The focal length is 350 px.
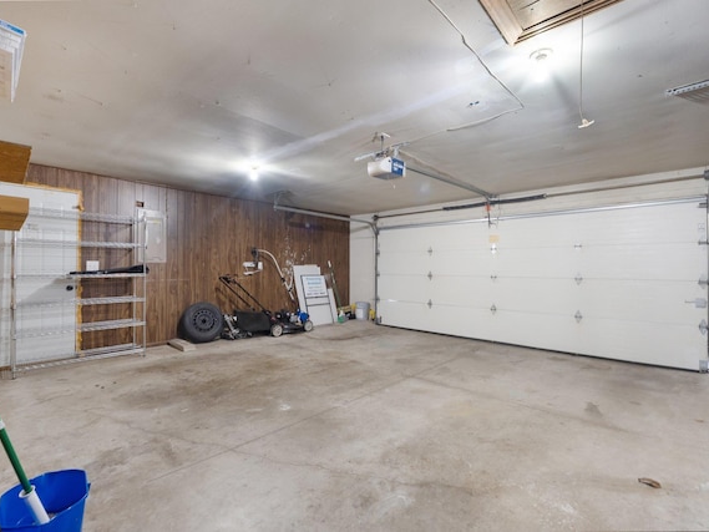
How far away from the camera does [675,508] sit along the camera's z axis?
5.85 feet

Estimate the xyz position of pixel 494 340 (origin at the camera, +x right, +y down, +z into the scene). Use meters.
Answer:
(2.38, 1.28, 5.94)

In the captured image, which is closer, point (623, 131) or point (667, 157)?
point (623, 131)

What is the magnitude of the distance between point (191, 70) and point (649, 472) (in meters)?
3.82

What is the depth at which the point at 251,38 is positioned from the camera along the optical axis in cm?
195

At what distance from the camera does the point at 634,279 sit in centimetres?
471

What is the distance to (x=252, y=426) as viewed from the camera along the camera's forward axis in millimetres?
2637

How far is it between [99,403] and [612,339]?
20.1 ft

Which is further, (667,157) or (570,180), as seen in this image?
(570,180)

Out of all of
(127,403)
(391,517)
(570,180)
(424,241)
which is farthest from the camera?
(424,241)

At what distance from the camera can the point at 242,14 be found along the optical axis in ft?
5.82

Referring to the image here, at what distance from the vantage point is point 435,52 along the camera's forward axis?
2.08 meters

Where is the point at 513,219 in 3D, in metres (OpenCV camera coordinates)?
(2.65, -0.77, 5.78)

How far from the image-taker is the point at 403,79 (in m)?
2.36

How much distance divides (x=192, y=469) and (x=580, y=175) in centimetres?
543

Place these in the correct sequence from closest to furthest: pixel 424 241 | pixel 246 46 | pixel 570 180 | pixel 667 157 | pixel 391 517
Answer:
pixel 391 517 < pixel 246 46 < pixel 667 157 < pixel 570 180 < pixel 424 241

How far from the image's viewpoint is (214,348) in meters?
5.22

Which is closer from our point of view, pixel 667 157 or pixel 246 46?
pixel 246 46

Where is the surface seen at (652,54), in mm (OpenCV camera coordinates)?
(1771, -1261, 2078)

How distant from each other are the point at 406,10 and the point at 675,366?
530cm

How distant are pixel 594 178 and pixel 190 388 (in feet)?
19.0

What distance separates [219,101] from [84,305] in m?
3.73

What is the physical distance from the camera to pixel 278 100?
2.64 metres
